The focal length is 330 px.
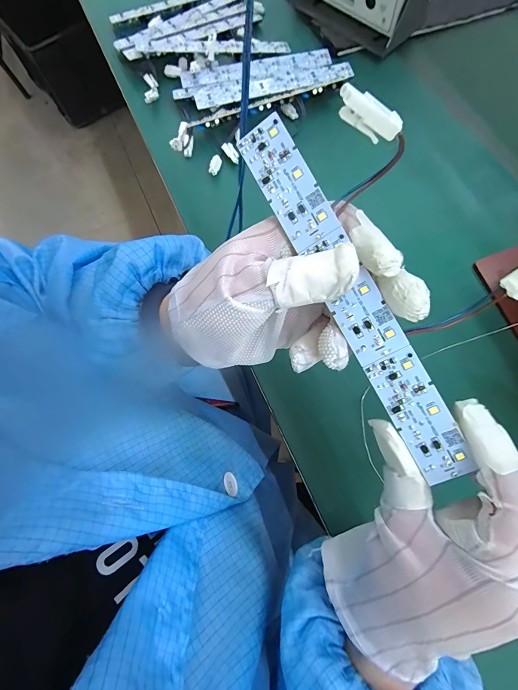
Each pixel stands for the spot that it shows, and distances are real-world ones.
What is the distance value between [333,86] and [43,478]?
47.7cm

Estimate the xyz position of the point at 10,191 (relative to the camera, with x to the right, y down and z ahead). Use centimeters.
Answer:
(-103.1, -63.8, 135.6)

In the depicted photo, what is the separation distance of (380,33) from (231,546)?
606 mm

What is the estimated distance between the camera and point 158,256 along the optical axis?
0.721ft

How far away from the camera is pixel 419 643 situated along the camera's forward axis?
0.476 ft

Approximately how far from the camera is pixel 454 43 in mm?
447

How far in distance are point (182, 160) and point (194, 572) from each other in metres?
0.418

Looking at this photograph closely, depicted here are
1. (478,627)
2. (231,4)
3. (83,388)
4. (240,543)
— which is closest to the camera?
(478,627)

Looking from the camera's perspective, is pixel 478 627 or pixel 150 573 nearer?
pixel 478 627

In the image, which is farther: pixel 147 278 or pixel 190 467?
pixel 190 467

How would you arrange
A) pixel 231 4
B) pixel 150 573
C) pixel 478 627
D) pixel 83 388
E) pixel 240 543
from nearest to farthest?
pixel 478 627 → pixel 150 573 → pixel 83 388 → pixel 240 543 → pixel 231 4

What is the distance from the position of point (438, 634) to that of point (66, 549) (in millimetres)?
172

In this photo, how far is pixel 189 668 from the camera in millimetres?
177

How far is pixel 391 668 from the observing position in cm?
16.0

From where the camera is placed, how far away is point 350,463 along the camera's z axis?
0.276m

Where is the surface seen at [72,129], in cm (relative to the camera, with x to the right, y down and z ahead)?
(-85.5, -98.7, 149.6)

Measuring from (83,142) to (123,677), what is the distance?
6.056ft

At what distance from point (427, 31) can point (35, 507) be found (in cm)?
67.5

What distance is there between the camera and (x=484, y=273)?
1.103 ft

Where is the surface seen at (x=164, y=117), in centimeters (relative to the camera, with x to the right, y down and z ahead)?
(-11.9, -28.6, 41.1)

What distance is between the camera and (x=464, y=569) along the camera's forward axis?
13.7 cm

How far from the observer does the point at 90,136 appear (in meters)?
1.468

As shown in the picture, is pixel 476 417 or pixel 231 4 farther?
pixel 231 4
